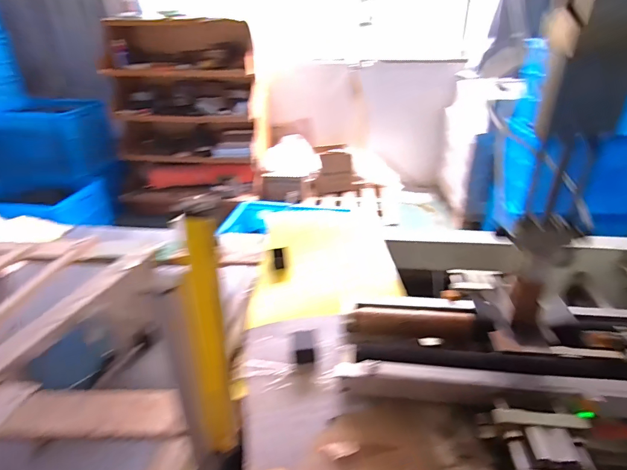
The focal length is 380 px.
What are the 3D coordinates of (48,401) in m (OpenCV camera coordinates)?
(-0.454, 0.287, 0.674)

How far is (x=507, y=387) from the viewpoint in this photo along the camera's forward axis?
0.57 m

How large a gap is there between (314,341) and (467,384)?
0.26 metres

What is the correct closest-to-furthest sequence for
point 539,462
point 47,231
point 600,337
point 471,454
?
point 539,462 → point 471,454 → point 600,337 → point 47,231

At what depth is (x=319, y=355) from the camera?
26.93 inches

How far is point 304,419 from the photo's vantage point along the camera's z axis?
588 millimetres

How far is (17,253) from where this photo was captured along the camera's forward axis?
3.778 feet

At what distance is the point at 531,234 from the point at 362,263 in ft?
1.46

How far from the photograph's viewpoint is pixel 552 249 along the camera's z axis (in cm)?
107.5

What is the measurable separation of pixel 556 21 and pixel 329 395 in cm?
59.7

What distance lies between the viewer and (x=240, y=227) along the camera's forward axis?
2.56 m

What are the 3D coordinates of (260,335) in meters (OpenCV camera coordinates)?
(-0.102, 0.197, 0.750)

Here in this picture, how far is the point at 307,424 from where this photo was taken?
1.905 ft

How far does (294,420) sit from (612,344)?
0.52 m

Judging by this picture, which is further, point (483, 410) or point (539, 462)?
point (483, 410)

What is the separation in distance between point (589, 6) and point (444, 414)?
1.796 feet

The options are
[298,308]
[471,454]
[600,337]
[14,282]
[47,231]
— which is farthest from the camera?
[47,231]

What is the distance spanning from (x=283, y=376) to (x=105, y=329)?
0.52 metres

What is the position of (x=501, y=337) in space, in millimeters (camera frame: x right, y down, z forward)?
(307, 167, 617)

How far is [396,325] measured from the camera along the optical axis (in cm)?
70.6

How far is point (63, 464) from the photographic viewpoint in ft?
2.41

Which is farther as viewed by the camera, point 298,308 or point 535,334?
point 298,308

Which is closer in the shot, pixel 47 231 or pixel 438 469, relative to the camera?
pixel 438 469
